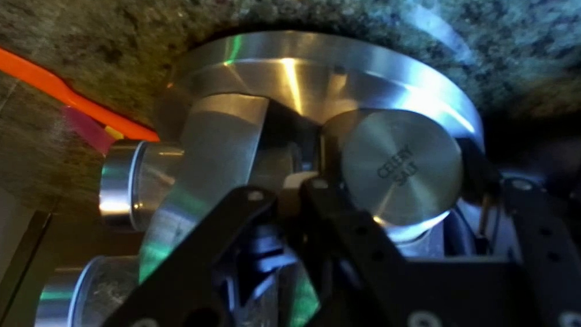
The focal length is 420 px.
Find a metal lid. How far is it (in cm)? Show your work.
Pixel: (401, 154)
Edges: (356, 125), (448, 212)
Apparent size = √((448 − 356)² + (212 − 125)²) = 127 px
Physical size ≈ 4.5 cm
Distance = focal length × physical size / apparent size = 420 × 4.5 / 127 = 14.9 cm
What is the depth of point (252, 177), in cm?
18.7
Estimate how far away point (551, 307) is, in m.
0.073
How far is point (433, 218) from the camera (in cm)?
15.0
